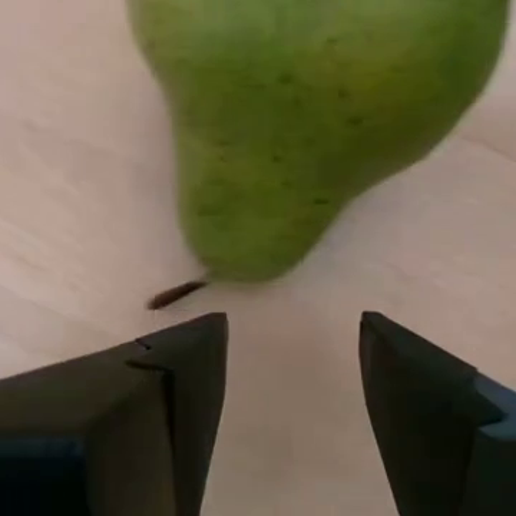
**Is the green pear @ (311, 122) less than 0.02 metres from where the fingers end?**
no

